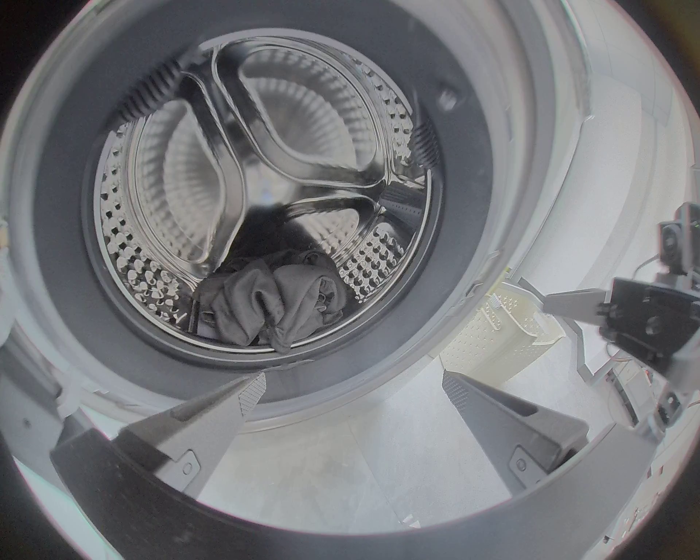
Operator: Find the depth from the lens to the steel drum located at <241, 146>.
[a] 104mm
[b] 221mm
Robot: b
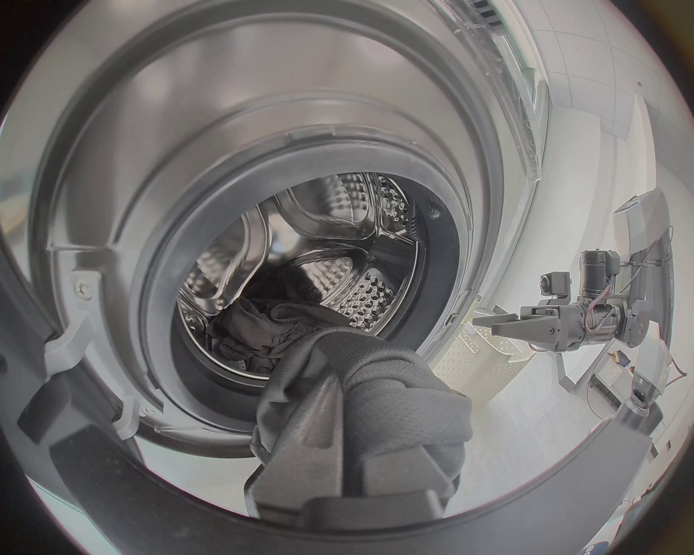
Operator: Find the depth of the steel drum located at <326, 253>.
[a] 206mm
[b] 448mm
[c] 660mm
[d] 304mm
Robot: b
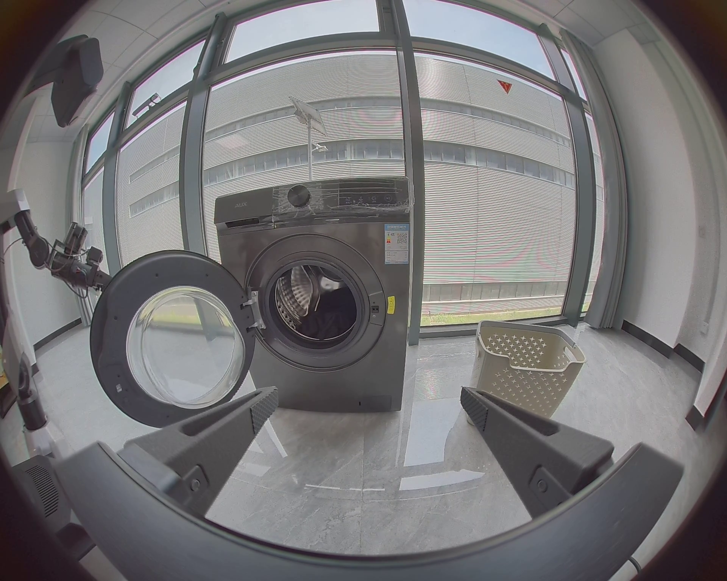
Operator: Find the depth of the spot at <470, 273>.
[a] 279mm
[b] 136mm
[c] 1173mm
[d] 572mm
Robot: c
